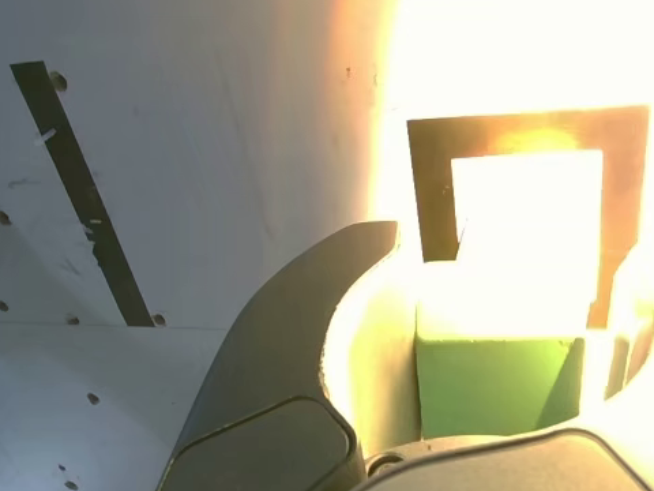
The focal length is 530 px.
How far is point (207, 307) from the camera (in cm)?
30.1
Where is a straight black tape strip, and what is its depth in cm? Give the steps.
Pixel: (32, 75)
Endpoints: (26, 63), (138, 325)
Span in pixels = √((138 − 26)² + (325 − 63)²) = 285 px
Real span ≈ 14.9 cm
Distance = focal length × real span ÷ span in pixels = 530 × 14.9 ÷ 285 = 27.7 cm
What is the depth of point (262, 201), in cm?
26.0
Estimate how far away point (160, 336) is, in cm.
32.1
